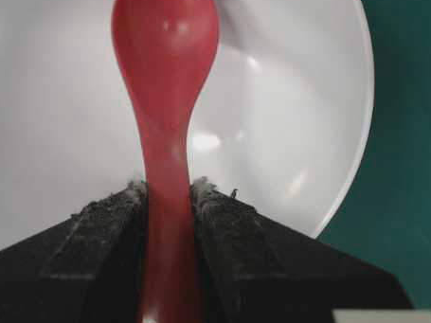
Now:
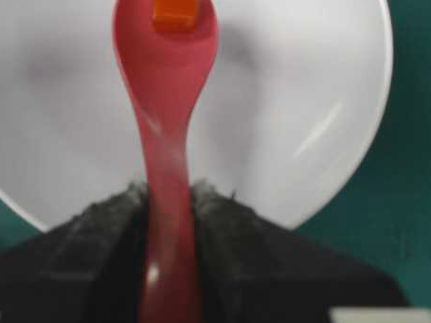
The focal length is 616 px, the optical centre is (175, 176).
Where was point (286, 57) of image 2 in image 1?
[272, 87]
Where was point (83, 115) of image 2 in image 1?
[55, 108]
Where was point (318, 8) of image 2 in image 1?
[312, 57]
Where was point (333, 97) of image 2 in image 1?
[302, 158]
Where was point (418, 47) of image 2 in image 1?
[419, 83]
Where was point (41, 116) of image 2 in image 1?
[8, 112]
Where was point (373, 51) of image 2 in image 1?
[347, 138]
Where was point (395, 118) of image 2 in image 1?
[372, 154]
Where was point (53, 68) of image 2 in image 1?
[29, 57]
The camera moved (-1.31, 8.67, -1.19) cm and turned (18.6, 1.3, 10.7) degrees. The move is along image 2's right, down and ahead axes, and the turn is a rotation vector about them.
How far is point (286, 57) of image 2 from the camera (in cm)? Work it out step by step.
In image 1: (272, 87)
Lens distortion: small
Corrected for the turn = (272, 87) rotated by (-18.6, -1.3, -10.7) degrees = (258, 272)
Parallax in y = 272 − 57 = 215 px
Pixels from centre = 272 − 176 = 96 px
Depth = (focal length × move down − pixels from centre × move ahead) / parallax = (616 × 8.67 − 96 × (-1.19)) / 215 = (5340.72 − (-114.24)) / 215 = 5454.96 / 215 = 25.4 cm
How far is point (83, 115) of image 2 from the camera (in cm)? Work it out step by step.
In image 1: (55, 108)
Lens distortion: small
Corrected for the turn = (55, 108) rotated by (-18.6, -1.3, -10.7) degrees = (46, 335)
Parallax in y = 335 − 115 = 220 px
Pixels from centre = 335 − 176 = 159 px
Depth = (focal length × move down − pixels from centre × move ahead) / parallax = (616 × 8.67 − 159 × (-1.19)) / 220 = (5340.72 − (-189.21)) / 220 = 5529.93 / 220 = 25.1 cm
